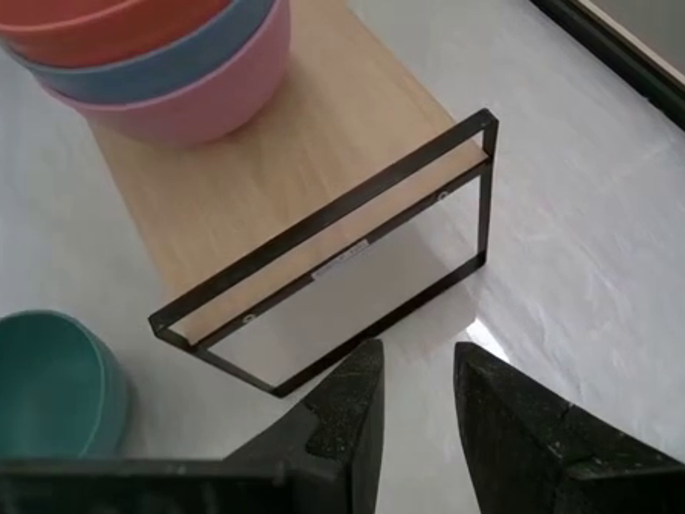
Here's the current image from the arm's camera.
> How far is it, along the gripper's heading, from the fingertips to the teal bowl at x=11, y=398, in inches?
Around 9.4 inches forward.
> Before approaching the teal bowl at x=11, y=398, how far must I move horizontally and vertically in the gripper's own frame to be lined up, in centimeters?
It's 31.2 centimeters left and 18.0 centimeters down in the gripper's frame.
